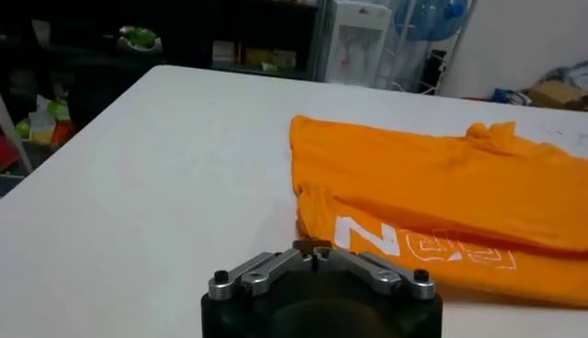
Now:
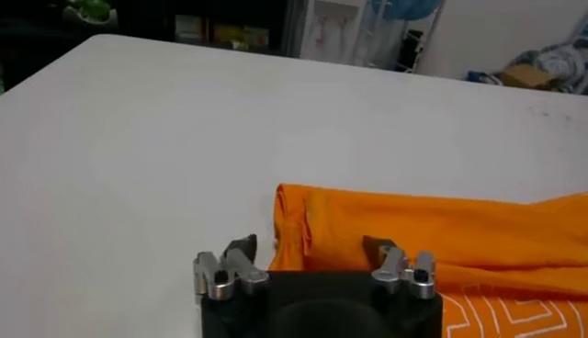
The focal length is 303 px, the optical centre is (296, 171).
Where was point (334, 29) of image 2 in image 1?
[359, 51]
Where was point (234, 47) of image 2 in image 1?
[265, 69]
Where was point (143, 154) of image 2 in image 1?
[203, 165]
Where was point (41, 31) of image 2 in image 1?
[104, 61]
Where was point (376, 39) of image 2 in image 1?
[399, 59]
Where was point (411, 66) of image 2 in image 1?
[434, 84]
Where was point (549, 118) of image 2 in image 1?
[561, 137]
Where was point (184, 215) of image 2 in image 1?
[237, 211]
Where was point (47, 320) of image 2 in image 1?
[151, 276]
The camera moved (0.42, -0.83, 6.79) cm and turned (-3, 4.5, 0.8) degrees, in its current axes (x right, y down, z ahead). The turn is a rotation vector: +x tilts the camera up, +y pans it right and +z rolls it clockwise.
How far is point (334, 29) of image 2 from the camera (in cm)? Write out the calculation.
In image 1: (359, 51)
Lens distortion: small
Corrected for the turn = (359, 51) rotated by (3, -4.5, -0.8) degrees = (334, 33)
Disparity in y = 33 - 29 = 4 px, too small to triangulate
Estimated depth ≈ 159.0 cm
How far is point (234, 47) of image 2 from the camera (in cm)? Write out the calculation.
In image 1: (265, 69)
Lens distortion: small
Corrected for the turn = (265, 69) rotated by (3, -4.5, -0.8) degrees = (238, 50)
Disparity in x = 238 - 234 = 4 px, too small to triangulate
Estimated depth ≈ 159.3 cm
